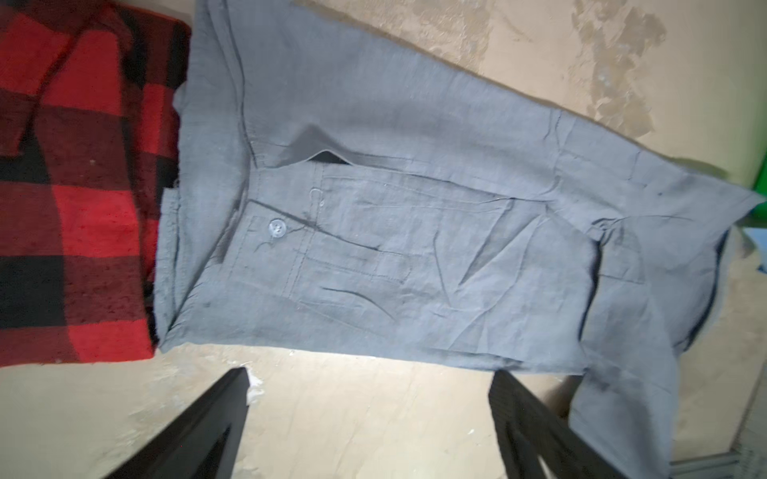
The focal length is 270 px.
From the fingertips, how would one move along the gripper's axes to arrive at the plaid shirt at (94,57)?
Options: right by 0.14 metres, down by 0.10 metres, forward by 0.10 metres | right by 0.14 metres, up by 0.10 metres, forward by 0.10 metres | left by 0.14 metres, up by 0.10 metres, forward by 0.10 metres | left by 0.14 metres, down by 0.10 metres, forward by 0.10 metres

left by 0.14 metres, up by 0.10 metres, forward by 0.10 metres

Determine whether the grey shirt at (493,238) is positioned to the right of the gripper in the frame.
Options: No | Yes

Yes

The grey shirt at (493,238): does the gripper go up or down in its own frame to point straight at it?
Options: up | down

down

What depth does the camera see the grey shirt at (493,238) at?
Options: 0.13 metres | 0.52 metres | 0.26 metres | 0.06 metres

0.26 metres

